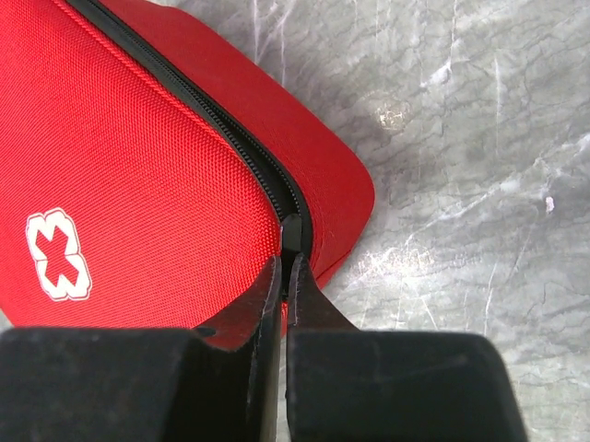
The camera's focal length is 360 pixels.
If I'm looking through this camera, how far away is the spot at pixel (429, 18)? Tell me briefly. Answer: The spot at pixel (429, 18) sits about 0.180 meters away.
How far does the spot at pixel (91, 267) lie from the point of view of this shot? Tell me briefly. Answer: 0.197 meters, roughly.
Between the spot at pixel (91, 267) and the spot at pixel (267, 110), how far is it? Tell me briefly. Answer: About 0.128 meters apart.
